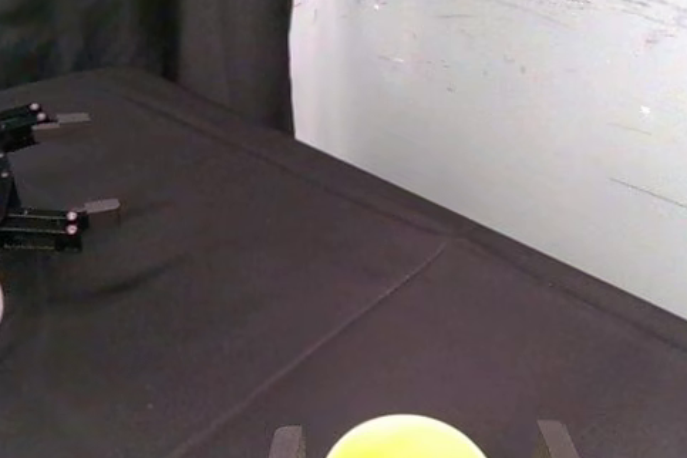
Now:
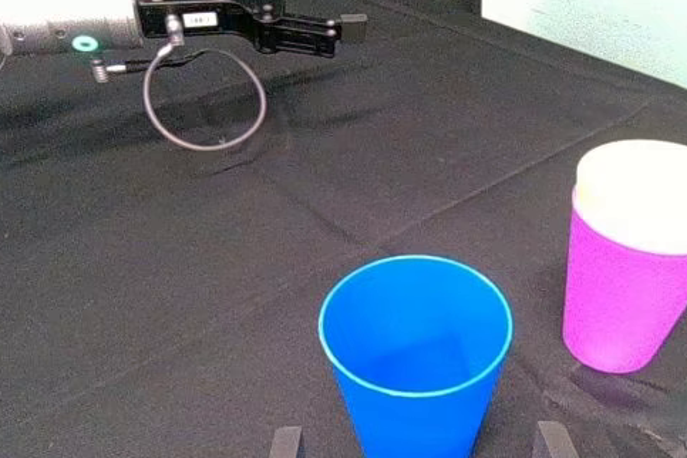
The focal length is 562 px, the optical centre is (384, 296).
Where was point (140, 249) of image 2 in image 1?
out of view
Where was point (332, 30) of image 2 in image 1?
[73, 226]
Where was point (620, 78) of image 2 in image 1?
[419, 215]
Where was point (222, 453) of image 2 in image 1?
out of view
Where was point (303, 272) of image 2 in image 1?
out of view
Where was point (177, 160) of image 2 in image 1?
out of view
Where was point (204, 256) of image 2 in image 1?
out of view
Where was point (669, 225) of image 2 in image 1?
out of view
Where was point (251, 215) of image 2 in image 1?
out of view
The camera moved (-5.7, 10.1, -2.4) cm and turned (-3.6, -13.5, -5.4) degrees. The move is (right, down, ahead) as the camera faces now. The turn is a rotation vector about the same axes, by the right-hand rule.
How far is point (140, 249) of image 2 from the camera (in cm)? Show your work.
Match in image 1: out of view, so can't triangulate
Depth ~ 35.0 cm
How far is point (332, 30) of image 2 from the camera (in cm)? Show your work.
Match in image 1: (73, 226)
Lens distortion: small
Without the rotation = (73, 226) rotated by (3.6, 13.5, 5.4) degrees = (235, 177)
Disparity in y = 177 - 30 = 147 px
Pixels from centre = 177 - 296 = -119 px
Depth = (focal length * move down - pixels from centre * move ahead) / disparity = (562 * 10.1 - (-119) * (-2.4)) / 147 = (5676.2 - 285.6) / 147 = 5390.6 / 147 = 36.7 cm
